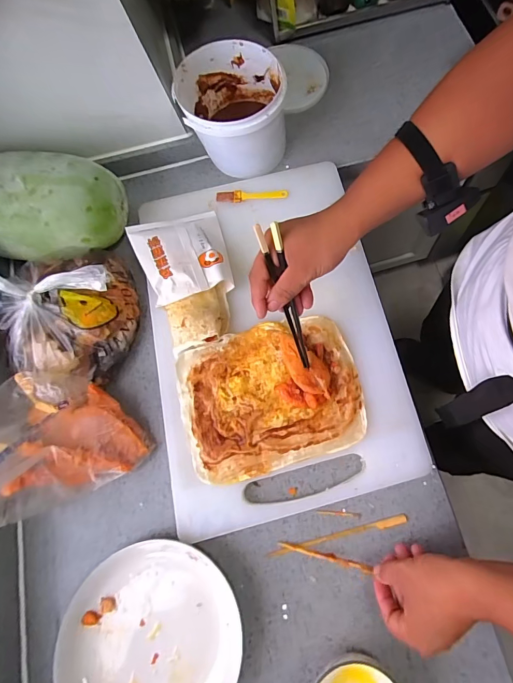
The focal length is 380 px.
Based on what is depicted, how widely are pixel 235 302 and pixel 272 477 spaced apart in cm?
26.5

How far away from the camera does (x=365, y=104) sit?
0.658 meters

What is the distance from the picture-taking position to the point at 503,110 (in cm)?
29.3

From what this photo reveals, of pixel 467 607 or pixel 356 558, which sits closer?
pixel 467 607

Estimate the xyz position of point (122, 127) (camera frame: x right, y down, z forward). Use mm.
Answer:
(-214, -366, 652)

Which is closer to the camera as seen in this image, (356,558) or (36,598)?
(356,558)

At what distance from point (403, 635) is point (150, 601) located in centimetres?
32.1

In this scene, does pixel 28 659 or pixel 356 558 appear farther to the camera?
pixel 28 659

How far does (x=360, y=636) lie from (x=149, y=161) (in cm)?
79.5

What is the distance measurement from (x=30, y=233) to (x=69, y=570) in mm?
466

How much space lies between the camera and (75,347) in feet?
2.008

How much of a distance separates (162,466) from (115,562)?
4.67 inches

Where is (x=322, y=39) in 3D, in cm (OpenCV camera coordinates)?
(14.0, -63.4, 71.4)

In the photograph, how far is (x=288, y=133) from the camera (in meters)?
0.670

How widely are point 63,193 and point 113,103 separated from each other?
0.555 ft

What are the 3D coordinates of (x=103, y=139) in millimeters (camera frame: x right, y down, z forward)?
(-249, -351, 672)

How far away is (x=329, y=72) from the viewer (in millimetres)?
692

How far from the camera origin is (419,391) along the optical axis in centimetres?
127.8

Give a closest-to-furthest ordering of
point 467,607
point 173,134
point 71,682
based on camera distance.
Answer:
point 467,607, point 71,682, point 173,134

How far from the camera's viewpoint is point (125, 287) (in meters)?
0.648

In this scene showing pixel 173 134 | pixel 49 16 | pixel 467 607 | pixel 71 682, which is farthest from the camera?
pixel 173 134

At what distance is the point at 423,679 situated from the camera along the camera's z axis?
0.493 metres

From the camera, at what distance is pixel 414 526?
1.712 ft
